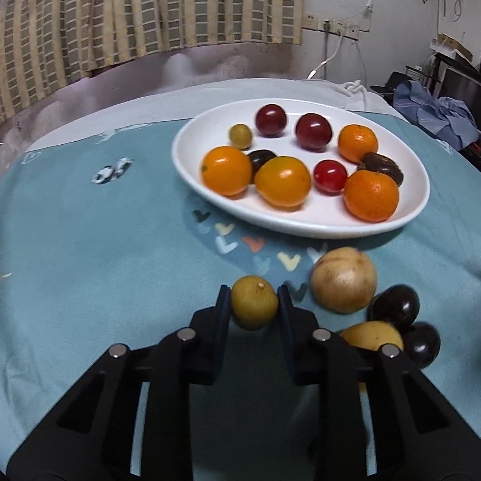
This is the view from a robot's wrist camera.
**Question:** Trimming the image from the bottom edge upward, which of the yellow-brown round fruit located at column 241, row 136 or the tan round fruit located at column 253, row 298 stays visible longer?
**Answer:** The yellow-brown round fruit

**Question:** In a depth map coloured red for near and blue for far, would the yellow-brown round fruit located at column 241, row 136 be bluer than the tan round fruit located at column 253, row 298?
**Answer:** Yes

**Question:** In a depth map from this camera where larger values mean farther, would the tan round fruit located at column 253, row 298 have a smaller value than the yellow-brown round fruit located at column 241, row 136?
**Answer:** Yes

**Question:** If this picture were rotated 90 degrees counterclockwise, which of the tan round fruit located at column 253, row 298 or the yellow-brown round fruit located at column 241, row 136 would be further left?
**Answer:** The yellow-brown round fruit

